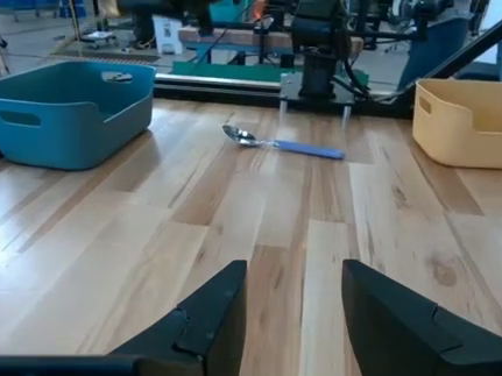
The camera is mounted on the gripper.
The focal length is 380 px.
Left or right of the claw is the handle at <324, 151>? Tell me briefly. Answer: Pretty sure it's right.
Still short of the handle at <324, 151> after the jaws advance 7 inches straight ahead? Answer yes or no. Answer: Yes.
